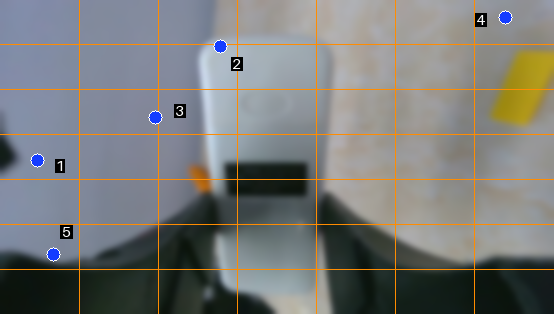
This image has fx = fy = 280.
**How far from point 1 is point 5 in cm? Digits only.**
20.4

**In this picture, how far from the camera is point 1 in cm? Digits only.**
55.2

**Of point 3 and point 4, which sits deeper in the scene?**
point 3

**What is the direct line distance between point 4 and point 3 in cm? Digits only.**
65.6

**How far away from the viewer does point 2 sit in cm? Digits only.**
10.9

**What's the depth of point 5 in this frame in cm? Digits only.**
59.2

